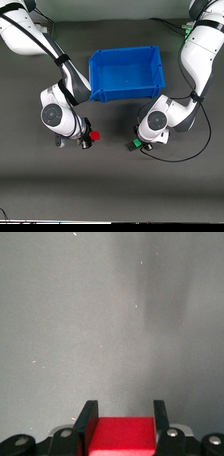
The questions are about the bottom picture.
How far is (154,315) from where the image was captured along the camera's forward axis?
0.840 feet

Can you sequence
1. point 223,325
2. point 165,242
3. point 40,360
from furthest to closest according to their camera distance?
point 40,360 → point 223,325 → point 165,242

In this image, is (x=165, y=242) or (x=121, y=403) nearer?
(x=165, y=242)

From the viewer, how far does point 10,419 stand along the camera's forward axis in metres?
0.32

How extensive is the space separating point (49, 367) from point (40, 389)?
0.102 ft

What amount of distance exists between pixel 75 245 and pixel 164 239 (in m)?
0.09

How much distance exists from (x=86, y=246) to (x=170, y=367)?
0.521 feet

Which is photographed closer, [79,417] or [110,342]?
[79,417]

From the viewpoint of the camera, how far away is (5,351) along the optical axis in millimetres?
284

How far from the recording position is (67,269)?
9.68 inches

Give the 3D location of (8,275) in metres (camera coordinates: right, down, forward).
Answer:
(-0.104, -0.070, 0.253)

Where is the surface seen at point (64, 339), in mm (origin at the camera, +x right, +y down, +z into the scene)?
(-52, -5, 274)

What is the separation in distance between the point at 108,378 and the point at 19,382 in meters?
0.10

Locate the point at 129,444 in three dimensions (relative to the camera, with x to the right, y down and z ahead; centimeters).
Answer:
(0.9, 5.0, 12.4)

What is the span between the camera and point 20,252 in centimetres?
24.4

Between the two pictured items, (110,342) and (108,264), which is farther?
(110,342)

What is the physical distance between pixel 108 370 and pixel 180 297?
0.12 meters

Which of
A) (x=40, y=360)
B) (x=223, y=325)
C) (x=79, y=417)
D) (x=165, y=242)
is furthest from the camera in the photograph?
(x=40, y=360)

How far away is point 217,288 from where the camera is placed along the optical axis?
0.24m

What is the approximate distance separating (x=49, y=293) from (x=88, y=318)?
4.7 cm

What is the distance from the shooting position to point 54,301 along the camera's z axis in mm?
259

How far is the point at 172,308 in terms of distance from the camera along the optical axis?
0.25 m

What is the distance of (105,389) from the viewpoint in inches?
11.54
